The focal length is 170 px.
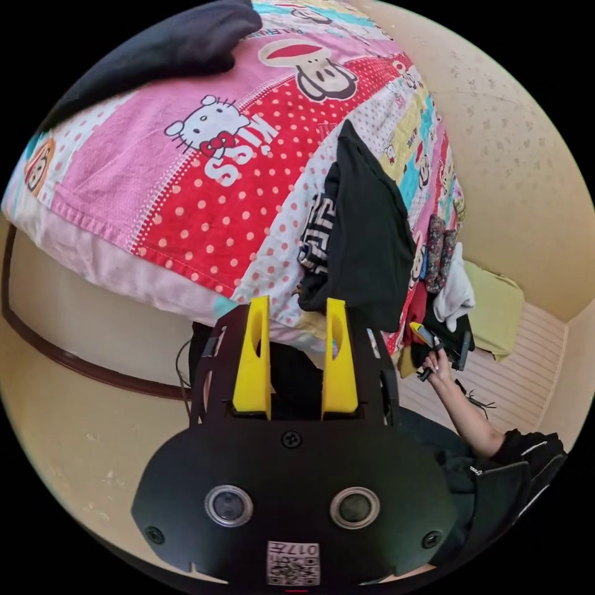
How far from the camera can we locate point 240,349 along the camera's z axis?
0.08 m

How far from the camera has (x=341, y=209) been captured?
194 millimetres

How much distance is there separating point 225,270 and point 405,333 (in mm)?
732

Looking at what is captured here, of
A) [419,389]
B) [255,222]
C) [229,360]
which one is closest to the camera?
[229,360]

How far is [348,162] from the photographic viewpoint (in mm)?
191

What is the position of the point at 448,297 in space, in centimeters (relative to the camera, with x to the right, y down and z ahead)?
(58.3, -2.4, 53.5)

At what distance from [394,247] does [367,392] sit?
334mm

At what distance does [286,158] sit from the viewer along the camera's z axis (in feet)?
0.51

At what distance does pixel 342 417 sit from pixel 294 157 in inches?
9.36

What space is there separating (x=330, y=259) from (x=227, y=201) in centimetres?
12.8

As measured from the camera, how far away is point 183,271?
140 mm

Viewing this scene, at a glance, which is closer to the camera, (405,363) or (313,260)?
(313,260)

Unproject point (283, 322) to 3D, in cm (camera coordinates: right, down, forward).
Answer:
(-2.1, 2.5, 23.5)

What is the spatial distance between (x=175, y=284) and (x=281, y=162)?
17.0 cm

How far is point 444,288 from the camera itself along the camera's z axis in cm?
56.1

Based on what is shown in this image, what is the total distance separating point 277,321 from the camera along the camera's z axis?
229mm

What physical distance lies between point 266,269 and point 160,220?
0.383ft

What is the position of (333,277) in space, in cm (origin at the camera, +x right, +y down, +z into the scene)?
(4.0, -3.0, 20.1)

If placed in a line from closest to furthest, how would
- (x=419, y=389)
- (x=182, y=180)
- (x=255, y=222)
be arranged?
(x=182, y=180) < (x=255, y=222) < (x=419, y=389)

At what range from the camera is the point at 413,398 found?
2.01m

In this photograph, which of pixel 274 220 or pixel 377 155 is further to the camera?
pixel 377 155

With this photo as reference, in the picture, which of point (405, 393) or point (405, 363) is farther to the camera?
point (405, 393)

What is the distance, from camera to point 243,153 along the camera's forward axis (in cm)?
13.0
